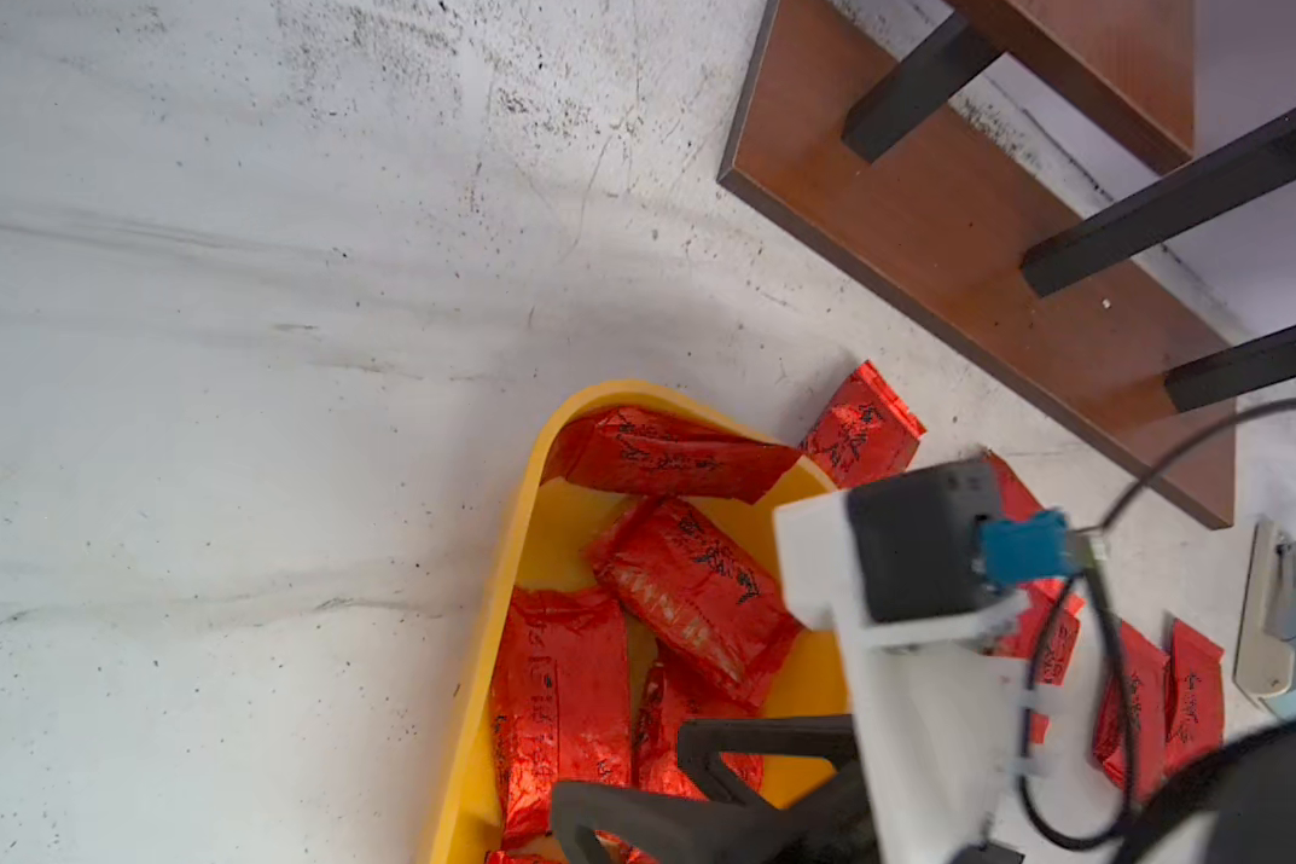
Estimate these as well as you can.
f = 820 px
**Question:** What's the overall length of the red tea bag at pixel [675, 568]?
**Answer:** 9.6 centimeters

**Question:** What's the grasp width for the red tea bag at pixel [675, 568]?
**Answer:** 5.6 centimeters

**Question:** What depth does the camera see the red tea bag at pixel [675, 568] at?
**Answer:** 36.1 centimeters

